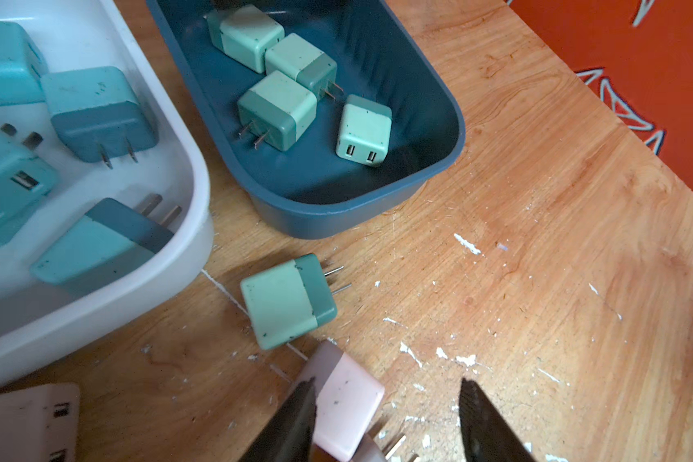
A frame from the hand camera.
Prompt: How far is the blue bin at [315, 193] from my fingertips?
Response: 15.4 cm.

